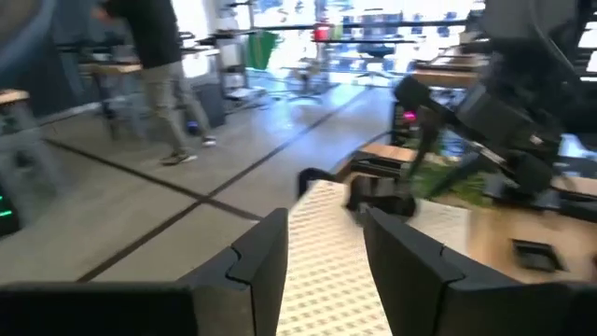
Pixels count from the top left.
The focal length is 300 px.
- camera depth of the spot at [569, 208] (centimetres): 57.7
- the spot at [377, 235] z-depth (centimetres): 9.3
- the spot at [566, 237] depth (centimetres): 53.0
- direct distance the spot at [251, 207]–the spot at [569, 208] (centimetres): 180.8
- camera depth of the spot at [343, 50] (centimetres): 442.7
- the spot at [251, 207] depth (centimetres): 215.2
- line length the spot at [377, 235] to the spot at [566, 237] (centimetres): 63.4
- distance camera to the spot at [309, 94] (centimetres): 446.0
